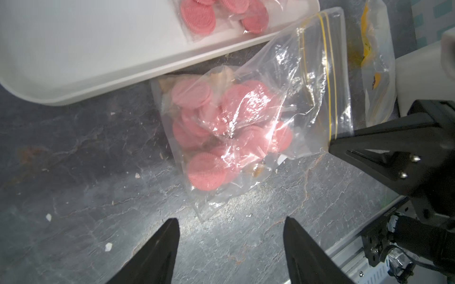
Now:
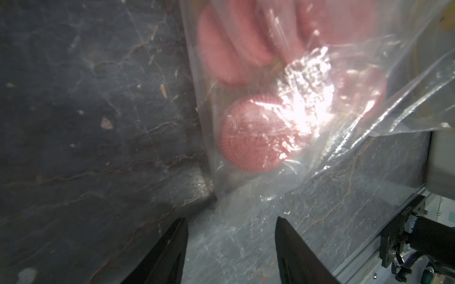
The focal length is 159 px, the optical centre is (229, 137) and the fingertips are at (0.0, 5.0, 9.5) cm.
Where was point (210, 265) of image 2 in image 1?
[196, 249]
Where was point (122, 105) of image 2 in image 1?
[143, 166]
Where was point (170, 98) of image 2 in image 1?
[164, 159]
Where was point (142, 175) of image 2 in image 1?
[153, 198]
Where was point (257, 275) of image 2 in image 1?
[231, 260]
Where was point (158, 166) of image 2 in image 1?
[161, 192]
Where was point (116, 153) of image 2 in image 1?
[141, 188]
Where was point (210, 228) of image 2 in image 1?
[193, 225]
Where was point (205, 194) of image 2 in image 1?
[188, 205]
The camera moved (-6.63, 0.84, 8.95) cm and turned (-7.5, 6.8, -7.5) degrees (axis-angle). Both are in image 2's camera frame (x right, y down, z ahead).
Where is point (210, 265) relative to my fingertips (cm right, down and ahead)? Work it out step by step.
Match in image 1: (196, 249)
Lens distortion: small, but non-square pixels can throw off triangulation
Estimated depth ≈ 11.5 cm
Right of the camera ≈ -1.4 cm
Down from the camera ≈ 8.6 cm
From the fingertips = (right, down, depth) - fingertips = (-1.4, 8.6, 11.5) - (0.0, 5.0, 9.5) = (-1.4, 3.6, 2.0) cm
Between the fingers? no
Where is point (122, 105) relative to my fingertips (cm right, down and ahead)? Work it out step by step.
Match in image 1: (143, 166)
Lens distortion: small, but non-square pixels can throw off triangulation
Estimated depth ≈ 7.9 cm
Right of the camera = (x - centre x) × depth / focal length = (122 - 229) × 7.9 / 159 = -5.3 cm
Down from the camera = (y - centre y) × depth / focal length = (105 - 137) × 7.9 / 159 = -1.6 cm
From the fingertips = (right, down, depth) - fingertips = (-5.3, -1.6, 7.9) - (0.0, 5.0, 9.5) = (-5.3, -6.6, -1.6) cm
Between the fingers? no
